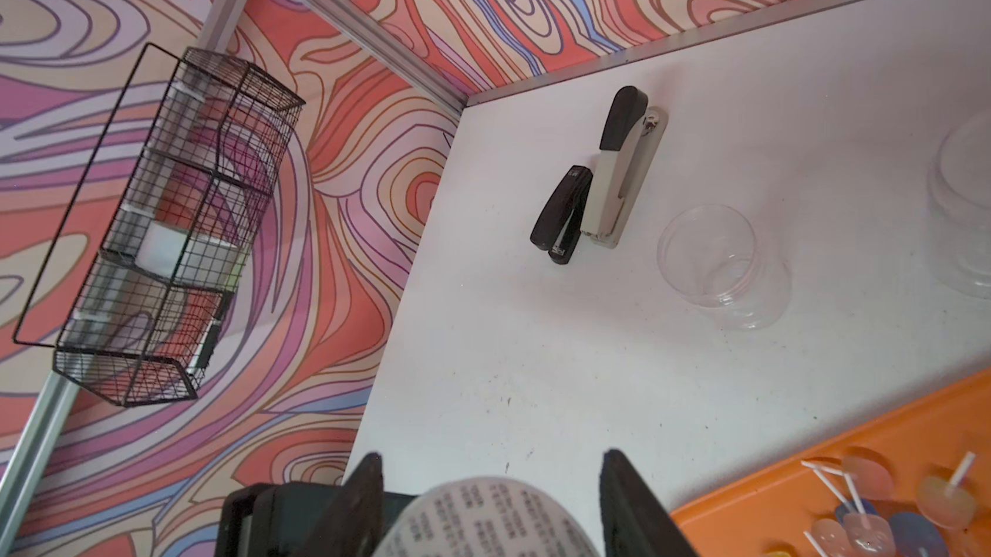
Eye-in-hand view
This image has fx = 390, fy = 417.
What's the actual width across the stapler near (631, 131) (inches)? approx. 2.3 inches
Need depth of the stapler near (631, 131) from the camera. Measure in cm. approx. 40.5 centimeters
